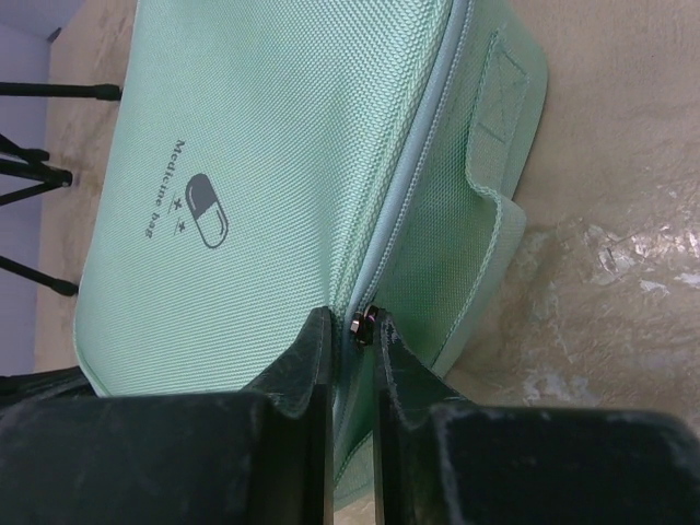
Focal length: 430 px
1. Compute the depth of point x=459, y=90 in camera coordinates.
14.0 centimetres
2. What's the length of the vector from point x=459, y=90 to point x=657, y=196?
8.7 centimetres
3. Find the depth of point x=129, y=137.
23.9 centimetres
